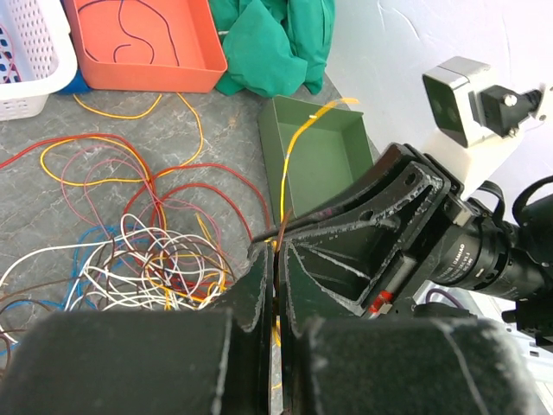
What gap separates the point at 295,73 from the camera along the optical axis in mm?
508

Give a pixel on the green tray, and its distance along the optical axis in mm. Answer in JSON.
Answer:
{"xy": [324, 164], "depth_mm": 599}

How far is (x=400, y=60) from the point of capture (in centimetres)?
62.2

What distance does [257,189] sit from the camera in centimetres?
51.1

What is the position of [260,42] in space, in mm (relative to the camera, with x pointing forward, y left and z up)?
(475, 30, 234)

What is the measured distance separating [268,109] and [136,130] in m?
0.193

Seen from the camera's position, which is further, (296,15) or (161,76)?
(296,15)

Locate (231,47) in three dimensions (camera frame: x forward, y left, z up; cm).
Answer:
(48.6, 7.3, 23.2)

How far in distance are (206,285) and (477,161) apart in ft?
1.109

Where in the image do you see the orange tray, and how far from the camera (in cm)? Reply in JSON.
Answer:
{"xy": [129, 79], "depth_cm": 43.0}

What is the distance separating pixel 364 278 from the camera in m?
0.216

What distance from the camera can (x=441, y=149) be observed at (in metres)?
0.205

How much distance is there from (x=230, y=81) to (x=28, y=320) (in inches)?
15.53

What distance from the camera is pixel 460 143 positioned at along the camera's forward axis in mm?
191

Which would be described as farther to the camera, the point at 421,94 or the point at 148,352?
the point at 421,94

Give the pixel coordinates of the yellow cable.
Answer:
[289,150]

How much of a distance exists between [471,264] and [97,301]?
358 millimetres

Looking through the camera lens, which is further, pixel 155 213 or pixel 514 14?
pixel 514 14

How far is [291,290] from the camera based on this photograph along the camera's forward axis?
3.58 inches

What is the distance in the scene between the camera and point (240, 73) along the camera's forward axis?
0.491 metres
